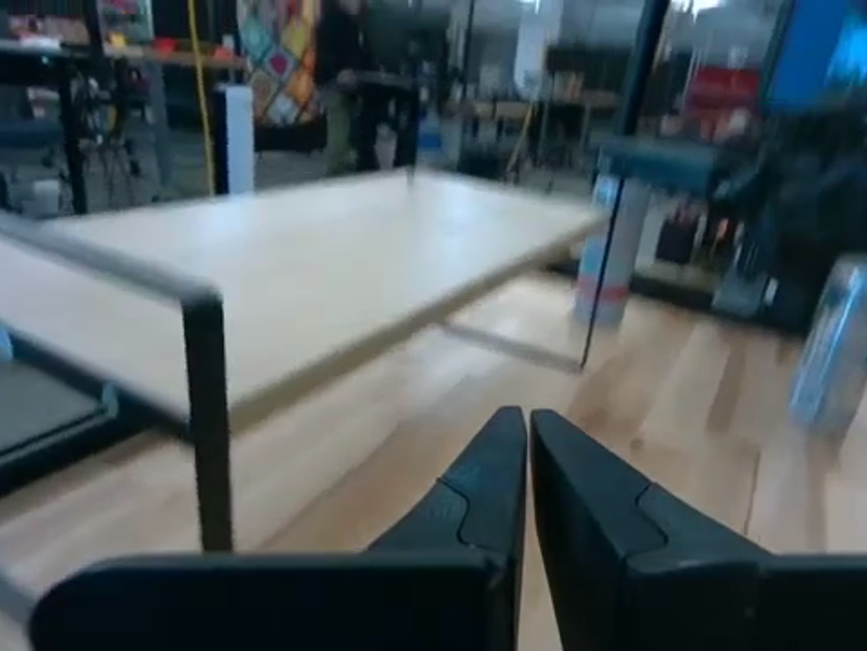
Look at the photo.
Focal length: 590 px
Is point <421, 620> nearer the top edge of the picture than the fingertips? No.
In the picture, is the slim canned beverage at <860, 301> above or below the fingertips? Above.
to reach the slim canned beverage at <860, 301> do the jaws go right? Yes.
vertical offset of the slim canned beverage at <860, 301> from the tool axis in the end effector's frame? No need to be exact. Down 0.07 m.
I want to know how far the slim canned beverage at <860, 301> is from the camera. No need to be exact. Approx. 0.44 m.
